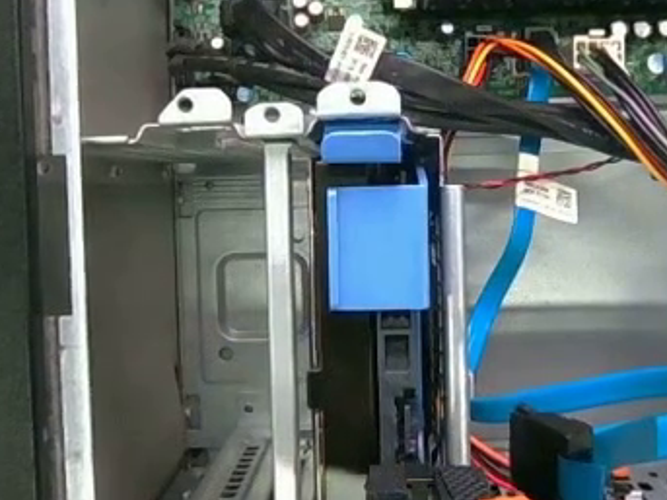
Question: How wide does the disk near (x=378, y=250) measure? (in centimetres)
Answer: Approx. 2.1 centimetres.

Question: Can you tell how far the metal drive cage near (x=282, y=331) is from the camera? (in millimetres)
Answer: Approx. 166 millimetres.

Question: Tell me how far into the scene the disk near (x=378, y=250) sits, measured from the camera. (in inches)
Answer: Approx. 6.4 inches.

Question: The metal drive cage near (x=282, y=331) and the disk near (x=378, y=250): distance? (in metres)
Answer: Approx. 0.027 metres.

